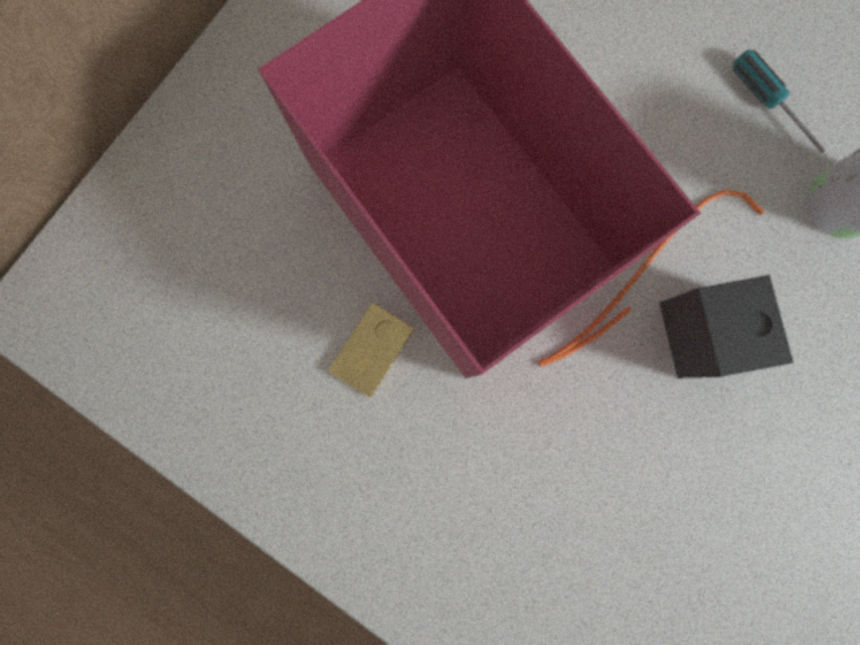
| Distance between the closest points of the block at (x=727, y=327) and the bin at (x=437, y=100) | 0.050m |
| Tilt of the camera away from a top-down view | 7° |
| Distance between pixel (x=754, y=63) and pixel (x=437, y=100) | 0.299m |
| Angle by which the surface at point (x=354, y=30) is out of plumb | 0° |
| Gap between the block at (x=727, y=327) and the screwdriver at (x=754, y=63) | 0.162m |
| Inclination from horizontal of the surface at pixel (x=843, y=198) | 86° |
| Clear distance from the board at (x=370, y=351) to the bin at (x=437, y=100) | 0.011m |
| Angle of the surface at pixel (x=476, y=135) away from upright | 90° |
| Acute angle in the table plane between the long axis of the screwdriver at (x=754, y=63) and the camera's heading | 37° |
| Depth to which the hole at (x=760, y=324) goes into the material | 0.003m |
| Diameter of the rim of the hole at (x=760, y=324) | 0.020m |
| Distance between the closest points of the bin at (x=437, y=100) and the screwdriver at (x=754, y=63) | 0.210m |
